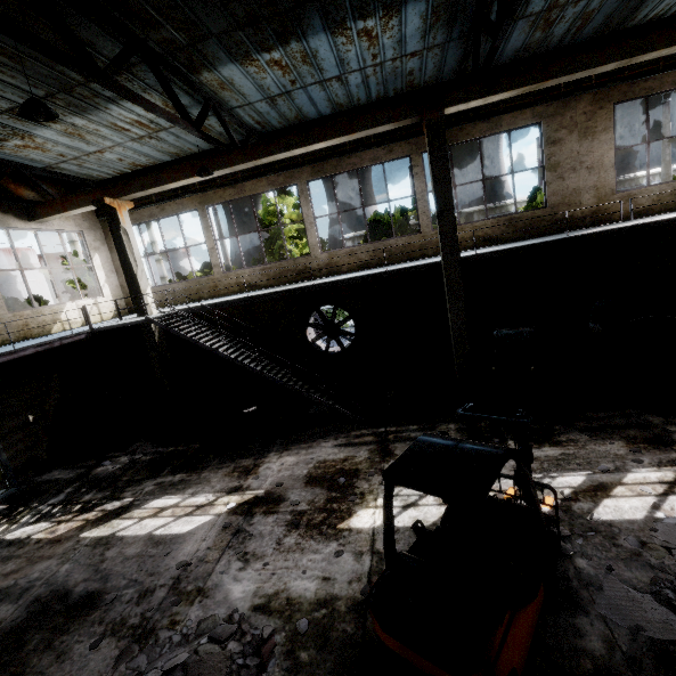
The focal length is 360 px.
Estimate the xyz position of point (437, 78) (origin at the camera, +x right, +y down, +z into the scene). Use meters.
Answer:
(3.10, -8.13, 11.43)

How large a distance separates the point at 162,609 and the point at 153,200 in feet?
44.9

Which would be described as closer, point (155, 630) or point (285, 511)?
point (155, 630)

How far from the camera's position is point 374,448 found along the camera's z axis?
9.02 meters

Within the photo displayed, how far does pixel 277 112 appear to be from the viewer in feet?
38.1

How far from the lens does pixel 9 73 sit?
7.51 metres

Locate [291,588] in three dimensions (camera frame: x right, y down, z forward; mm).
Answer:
(-710, 3801, 5527)

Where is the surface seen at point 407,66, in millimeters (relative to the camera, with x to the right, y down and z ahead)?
(1975, -7715, 10381)

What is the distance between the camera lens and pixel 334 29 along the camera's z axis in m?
8.13

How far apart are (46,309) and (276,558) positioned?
11.7 m

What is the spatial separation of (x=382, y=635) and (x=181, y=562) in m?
4.23

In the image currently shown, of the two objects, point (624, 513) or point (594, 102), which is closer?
point (624, 513)

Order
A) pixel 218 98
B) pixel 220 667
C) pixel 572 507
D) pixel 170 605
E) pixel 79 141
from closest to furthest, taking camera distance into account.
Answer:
1. pixel 220 667
2. pixel 170 605
3. pixel 572 507
4. pixel 218 98
5. pixel 79 141

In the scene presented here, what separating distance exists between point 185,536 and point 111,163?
12.9 meters

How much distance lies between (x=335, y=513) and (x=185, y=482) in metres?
4.37

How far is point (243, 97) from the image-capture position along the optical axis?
10297mm

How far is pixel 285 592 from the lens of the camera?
5.48 metres

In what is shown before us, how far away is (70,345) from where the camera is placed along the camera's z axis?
42.3ft

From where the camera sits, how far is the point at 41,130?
995cm

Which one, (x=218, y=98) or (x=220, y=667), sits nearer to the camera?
(x=220, y=667)

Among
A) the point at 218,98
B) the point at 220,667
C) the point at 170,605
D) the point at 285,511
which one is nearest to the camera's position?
the point at 220,667

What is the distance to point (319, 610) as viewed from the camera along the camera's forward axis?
5093 millimetres

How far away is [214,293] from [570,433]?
12814 mm
